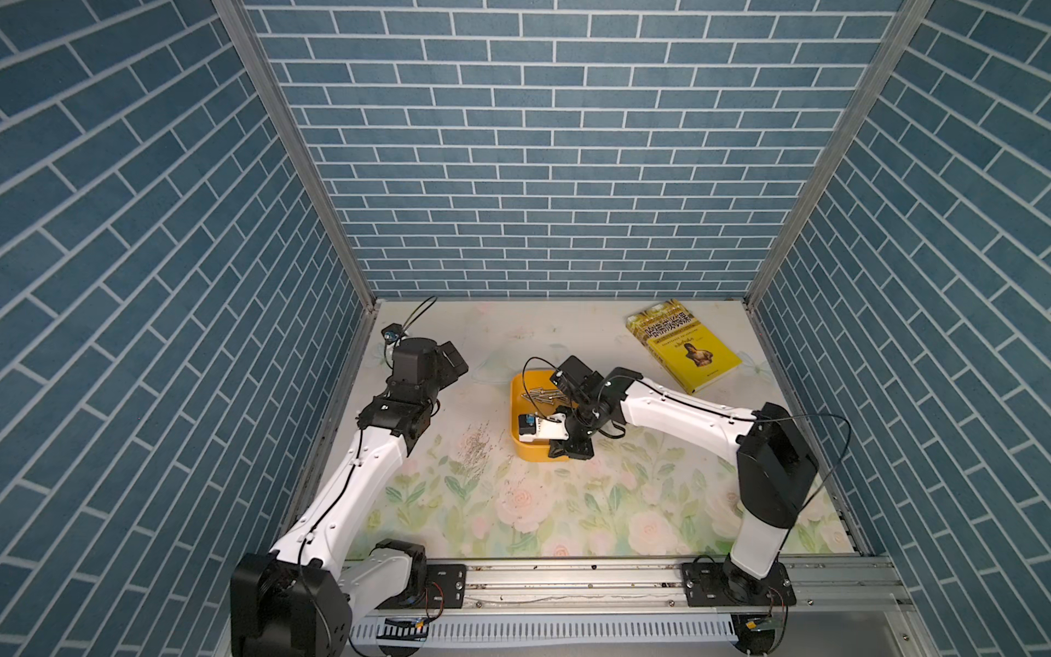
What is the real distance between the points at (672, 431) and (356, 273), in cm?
98.6
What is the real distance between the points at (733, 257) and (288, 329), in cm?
115.9
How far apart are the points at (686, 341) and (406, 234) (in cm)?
81.3
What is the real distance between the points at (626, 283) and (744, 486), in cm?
81.3
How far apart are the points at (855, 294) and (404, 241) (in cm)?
109.6
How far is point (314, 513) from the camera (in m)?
0.442
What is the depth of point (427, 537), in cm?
81.1
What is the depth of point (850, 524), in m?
0.875
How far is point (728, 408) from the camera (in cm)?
52.8
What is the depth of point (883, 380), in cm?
79.3
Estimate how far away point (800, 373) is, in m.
1.063
